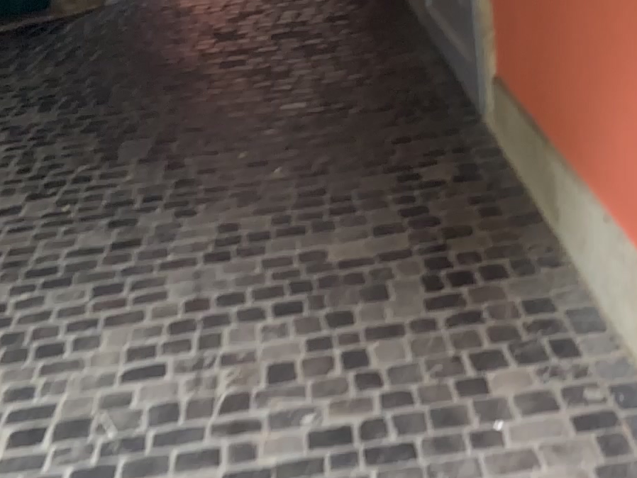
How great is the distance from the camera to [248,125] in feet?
14.5

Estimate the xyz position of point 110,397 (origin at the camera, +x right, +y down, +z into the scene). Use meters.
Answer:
(-0.49, 0.37, 2.80)

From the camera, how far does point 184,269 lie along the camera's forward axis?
3376 mm

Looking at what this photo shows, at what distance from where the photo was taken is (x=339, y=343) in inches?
114

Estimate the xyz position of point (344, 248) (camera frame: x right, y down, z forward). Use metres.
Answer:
(0.08, 0.03, 3.37)

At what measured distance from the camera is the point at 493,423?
2493 millimetres

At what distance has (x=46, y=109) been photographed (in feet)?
16.3

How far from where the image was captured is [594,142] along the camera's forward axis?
8.50 ft

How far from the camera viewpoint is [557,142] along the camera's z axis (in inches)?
115

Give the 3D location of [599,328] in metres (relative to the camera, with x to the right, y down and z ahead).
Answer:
(0.69, 0.22, 2.76)

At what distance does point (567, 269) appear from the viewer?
301 centimetres

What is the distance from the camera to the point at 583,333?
2754mm
